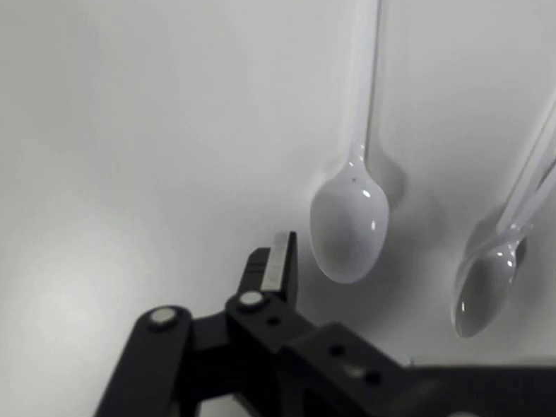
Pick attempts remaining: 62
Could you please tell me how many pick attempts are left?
There are 62 pick attempts left.
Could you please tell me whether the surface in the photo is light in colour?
Yes, the surface is light in colour.
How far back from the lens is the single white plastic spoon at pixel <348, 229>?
240 mm.
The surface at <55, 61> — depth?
195 mm.
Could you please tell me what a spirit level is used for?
A spirit level is used to check whether a surface is perfectly horizontal or vertical.
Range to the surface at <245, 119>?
207 mm.
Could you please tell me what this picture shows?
The picture shows white plastic spoons on a pale surface, with part of a black gripper at the bottom.
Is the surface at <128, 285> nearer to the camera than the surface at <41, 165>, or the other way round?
The surface at <41, 165>.
